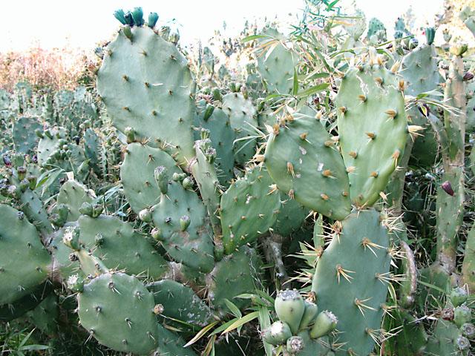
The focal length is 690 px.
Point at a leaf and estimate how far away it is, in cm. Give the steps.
Position in the image: (241, 321)
Opposite edges: (221, 334), (258, 312)
Size in the image = sqrt((258 - 221)**2 + (334 - 312)**2) = 43 px
Actual size ~ 7.0 cm
Depth = focal length * actual size / size in the image = 690 * 7.0 / 43 = 112.3 cm
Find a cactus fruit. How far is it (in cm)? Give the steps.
Position in the image: (290, 308)
Opposite edges: (286, 289), (295, 333)
Size in the image = sqrt((295 - 286)**2 + (333 - 289)**2) = 45 px
Actual size ~ 5.6 cm
Depth = focal length * actual size / size in the image = 690 * 5.6 / 45 = 85.9 cm
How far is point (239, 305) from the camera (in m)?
1.21
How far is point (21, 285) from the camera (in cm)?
114.9
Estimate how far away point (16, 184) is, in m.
1.22
